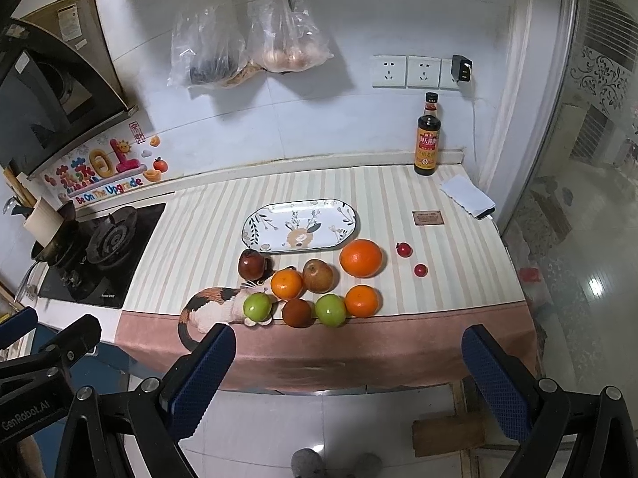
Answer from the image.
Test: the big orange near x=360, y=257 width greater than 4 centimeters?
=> Yes.
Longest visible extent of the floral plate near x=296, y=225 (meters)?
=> 0.281 meters.
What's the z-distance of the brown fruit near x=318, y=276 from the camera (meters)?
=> 0.522 meters.
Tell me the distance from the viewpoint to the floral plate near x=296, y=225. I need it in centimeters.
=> 66.9 centimeters.
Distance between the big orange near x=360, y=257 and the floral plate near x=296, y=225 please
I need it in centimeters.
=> 21.3 centimeters.
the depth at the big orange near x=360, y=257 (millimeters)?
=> 539 millimeters.
